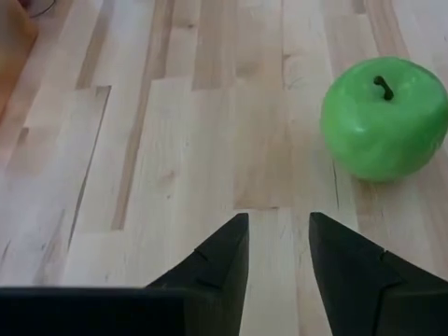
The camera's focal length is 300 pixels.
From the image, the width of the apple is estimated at 0.074 meters.
